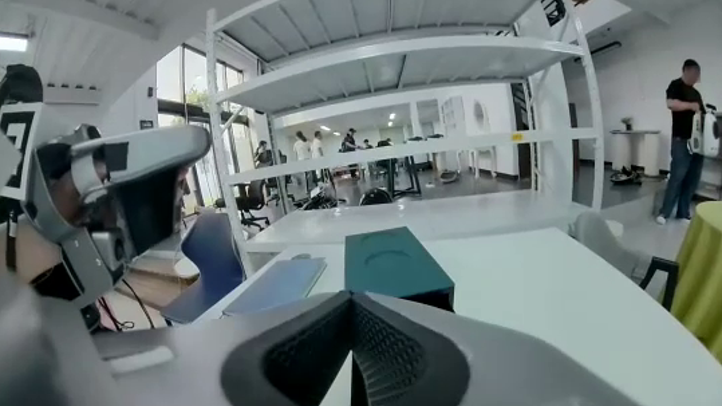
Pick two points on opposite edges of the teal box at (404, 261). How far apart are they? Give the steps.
Physical span ≈ 15.4 cm
Endpoints: (344, 261), (437, 261)
Apparent span = 437 − 344 = 93 px
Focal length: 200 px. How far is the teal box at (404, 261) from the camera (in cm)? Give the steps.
Distance = focal length × physical span / apparent span = 200 × 15.4 / 93 = 33.1 cm
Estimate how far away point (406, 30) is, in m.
1.12
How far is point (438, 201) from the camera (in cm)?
127.9
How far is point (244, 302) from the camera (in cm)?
34.2
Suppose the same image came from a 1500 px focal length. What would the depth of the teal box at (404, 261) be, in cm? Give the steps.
Distance = focal length × physical span / apparent span = 1500 × 15.4 / 93 = 248.4 cm
